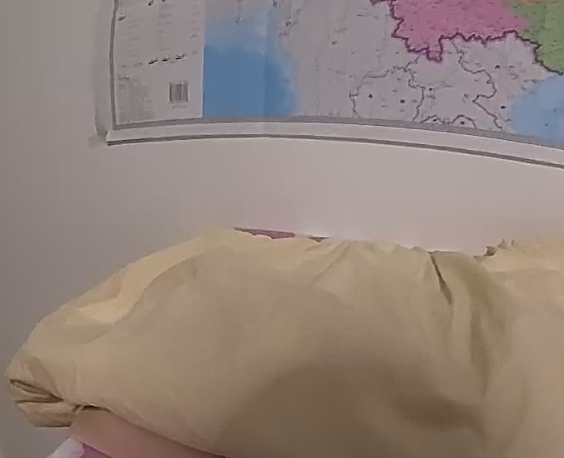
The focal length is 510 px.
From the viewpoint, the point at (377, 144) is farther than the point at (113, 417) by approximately 16.8 centimetres.
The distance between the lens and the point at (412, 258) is 34.9 centimetres.
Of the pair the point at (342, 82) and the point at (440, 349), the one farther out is the point at (342, 82).
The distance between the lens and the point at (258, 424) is 21.3 centimetres.
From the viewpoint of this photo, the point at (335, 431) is 19.6 centimetres away.
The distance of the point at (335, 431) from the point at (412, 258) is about 18.0 centimetres.
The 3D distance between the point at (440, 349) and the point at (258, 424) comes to 9.0 centimetres.
